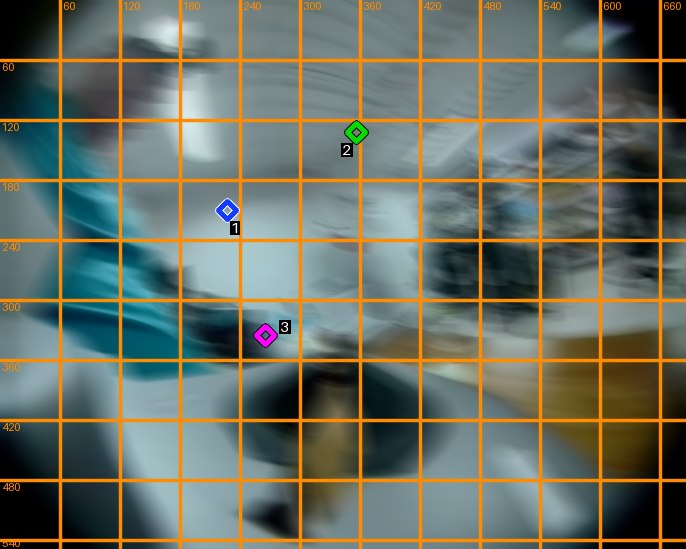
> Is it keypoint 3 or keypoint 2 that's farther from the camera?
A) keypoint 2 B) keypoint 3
A
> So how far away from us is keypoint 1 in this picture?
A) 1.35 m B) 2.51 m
B
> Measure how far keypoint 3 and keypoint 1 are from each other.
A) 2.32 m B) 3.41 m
A
